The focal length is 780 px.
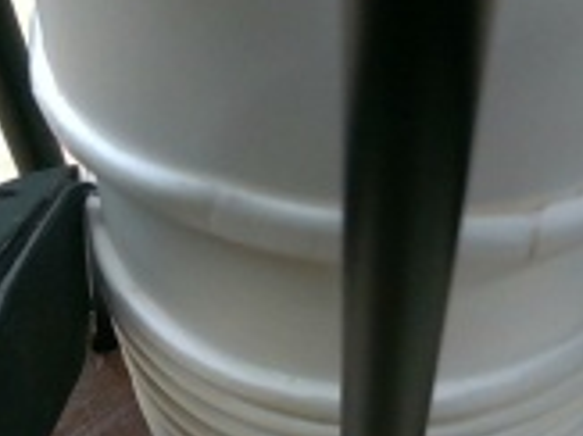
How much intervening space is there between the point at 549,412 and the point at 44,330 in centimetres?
5.0

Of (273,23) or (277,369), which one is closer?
(273,23)

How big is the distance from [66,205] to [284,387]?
0.03m

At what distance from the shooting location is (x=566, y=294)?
0.208 ft

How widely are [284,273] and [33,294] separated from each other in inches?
1.20

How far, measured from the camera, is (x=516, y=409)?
0.07 metres

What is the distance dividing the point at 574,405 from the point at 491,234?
0.03 m

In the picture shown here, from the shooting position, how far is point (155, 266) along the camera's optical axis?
0.07m

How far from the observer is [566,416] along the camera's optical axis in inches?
3.00

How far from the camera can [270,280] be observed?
0.197 feet

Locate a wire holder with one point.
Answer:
[413, 83]

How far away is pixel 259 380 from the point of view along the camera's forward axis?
0.07 meters

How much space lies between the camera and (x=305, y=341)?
6.4 cm

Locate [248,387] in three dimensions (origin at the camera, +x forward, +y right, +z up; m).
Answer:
(0.068, -0.004, -0.014)

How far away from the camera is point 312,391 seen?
0.07 m

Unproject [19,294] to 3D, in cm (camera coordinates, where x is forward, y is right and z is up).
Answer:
(7.4, -2.5, -0.7)
